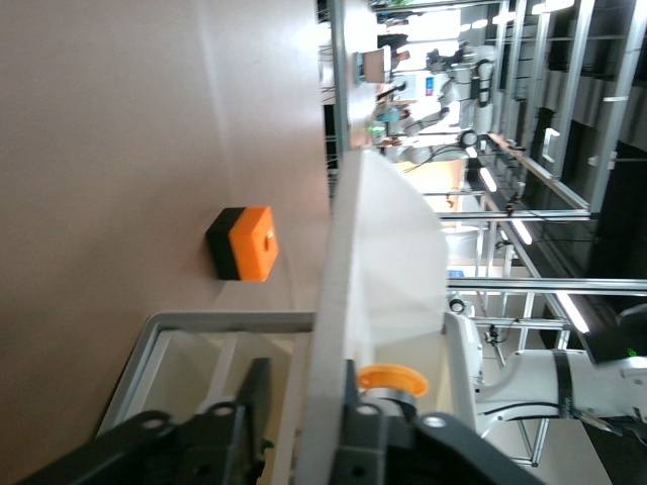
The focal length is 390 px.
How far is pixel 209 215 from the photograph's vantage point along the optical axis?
0.50m

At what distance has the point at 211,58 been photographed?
507 millimetres

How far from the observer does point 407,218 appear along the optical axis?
265 millimetres

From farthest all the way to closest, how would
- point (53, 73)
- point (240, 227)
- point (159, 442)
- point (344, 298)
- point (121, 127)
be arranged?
point (240, 227) → point (121, 127) → point (53, 73) → point (344, 298) → point (159, 442)

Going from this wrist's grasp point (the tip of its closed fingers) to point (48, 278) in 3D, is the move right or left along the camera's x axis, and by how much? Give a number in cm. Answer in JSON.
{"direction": "left", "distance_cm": 18.2}

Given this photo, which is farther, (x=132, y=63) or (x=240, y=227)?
(x=240, y=227)

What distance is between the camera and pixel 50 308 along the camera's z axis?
270 millimetres

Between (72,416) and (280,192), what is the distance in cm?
57.7

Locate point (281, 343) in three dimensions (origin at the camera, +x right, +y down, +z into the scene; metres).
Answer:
(-0.043, 0.091, 0.372)

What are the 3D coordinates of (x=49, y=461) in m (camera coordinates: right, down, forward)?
(-0.193, 0.149, 0.270)

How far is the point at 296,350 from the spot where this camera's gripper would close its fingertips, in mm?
182

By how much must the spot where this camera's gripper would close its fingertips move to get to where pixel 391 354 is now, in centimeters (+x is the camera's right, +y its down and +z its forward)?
(6.5, 2.8, 16.5)

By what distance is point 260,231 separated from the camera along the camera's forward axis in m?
0.50

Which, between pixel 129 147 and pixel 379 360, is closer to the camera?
pixel 379 360

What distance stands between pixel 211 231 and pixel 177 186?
81 mm

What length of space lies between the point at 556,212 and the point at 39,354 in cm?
206.8

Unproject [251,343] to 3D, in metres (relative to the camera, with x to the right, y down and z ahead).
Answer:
(-0.071, 0.091, 0.370)

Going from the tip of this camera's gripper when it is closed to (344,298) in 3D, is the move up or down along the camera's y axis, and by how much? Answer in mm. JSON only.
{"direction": "up", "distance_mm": 42}

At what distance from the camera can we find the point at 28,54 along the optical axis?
255 mm

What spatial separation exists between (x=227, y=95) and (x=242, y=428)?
53.2cm

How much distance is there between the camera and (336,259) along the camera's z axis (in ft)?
0.55

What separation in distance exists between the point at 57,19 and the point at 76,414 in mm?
288

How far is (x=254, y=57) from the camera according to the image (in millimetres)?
661

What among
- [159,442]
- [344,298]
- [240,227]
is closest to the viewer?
[159,442]

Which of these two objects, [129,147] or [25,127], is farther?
[129,147]

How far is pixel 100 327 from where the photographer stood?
0.32 metres

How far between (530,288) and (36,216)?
138.1 cm
